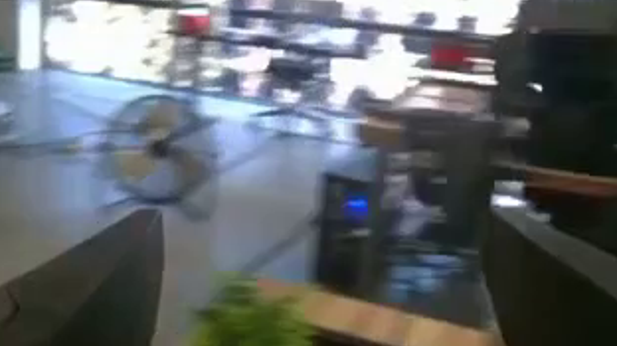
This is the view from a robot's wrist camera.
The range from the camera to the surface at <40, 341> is 2.5 in.
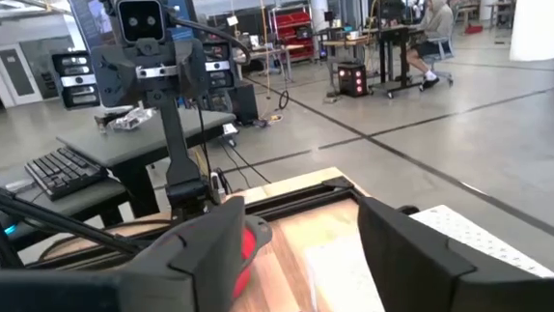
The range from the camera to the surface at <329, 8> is 210.8 in.
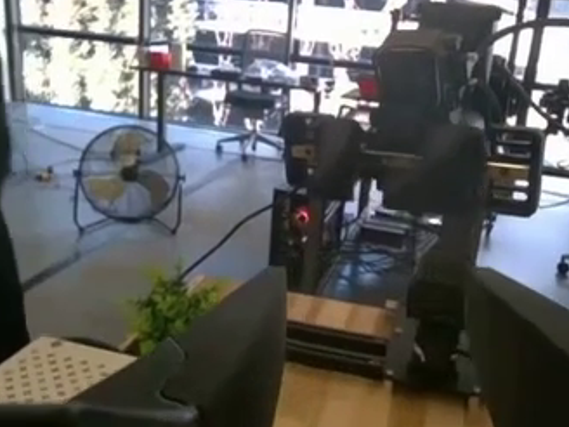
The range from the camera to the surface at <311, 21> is 173.2 in.
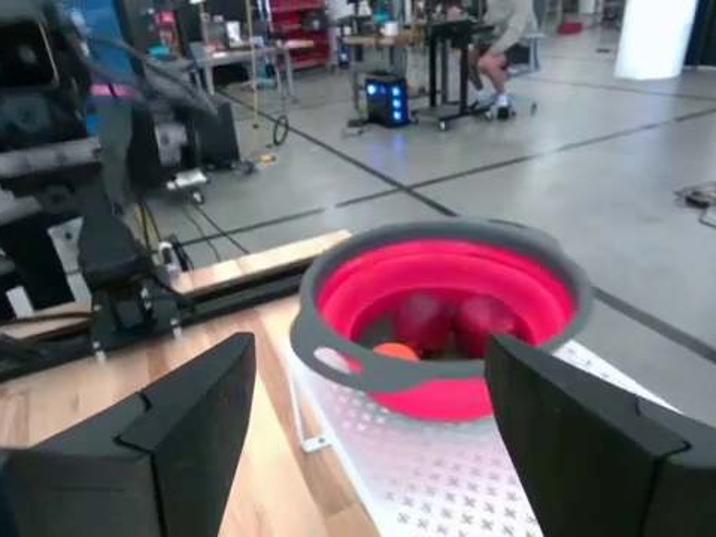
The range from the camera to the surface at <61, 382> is 24.4 in.
